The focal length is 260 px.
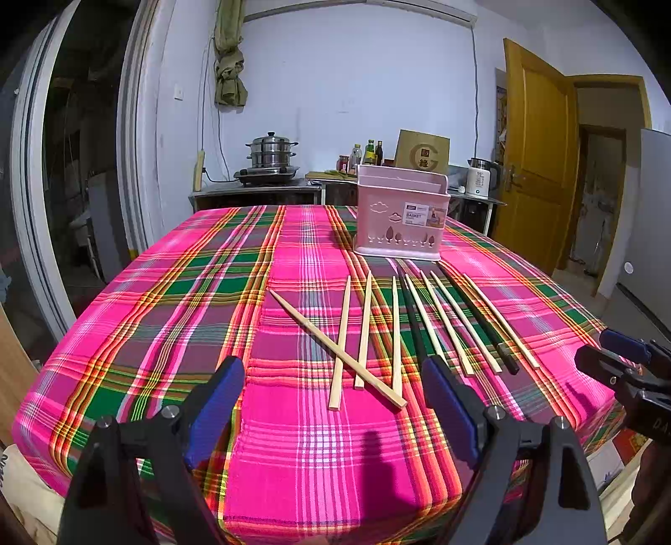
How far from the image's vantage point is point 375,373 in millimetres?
192

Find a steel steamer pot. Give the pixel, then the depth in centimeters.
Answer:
(271, 153), 128.7 centimeters

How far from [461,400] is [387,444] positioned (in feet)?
0.284

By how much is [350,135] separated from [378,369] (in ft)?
5.623

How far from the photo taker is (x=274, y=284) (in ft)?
1.018

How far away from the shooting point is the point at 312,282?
0.318 m

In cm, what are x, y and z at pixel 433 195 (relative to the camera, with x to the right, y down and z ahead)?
(15.1, -13.9, 34.8)

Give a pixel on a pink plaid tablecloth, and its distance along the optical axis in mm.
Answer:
(189,302), 267 mm

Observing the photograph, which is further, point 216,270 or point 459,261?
point 459,261

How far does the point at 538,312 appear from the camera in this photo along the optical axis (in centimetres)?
26.9

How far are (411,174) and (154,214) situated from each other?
3.772 feet

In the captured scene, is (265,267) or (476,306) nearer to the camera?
(476,306)

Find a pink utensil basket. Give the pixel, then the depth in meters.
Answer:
[401,212], 0.370 meters

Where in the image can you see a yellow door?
[537,151]

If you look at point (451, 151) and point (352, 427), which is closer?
point (352, 427)

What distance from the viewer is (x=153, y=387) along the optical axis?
15.7cm

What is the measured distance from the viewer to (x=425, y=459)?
126 mm

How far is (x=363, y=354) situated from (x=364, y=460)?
0.094m

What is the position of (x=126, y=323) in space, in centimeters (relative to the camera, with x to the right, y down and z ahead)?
(-23.0, 3.9, 21.9)

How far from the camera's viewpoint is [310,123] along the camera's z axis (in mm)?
1475

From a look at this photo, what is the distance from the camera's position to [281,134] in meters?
1.506
